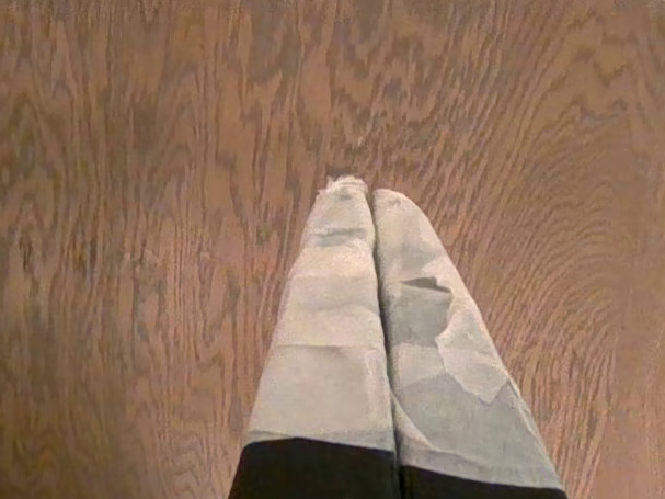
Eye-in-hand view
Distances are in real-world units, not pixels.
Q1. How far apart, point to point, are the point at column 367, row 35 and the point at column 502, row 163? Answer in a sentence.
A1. They're about 14.5 cm apart.

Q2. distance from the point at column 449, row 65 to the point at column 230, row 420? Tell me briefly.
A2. roughly 32.6 cm

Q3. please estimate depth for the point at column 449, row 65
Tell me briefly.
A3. Roughly 55.3 cm from the viewpoint.

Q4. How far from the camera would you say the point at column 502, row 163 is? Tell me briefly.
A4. Looks like 56.2 cm.

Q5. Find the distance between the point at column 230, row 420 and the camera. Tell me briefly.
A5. Around 55.7 cm.

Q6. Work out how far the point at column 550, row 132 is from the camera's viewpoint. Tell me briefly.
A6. 56.3 cm, roughly.

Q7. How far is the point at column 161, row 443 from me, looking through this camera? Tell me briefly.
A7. About 55.4 cm from the camera.

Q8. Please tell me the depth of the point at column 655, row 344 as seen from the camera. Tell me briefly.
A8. 58.4 cm from the camera.

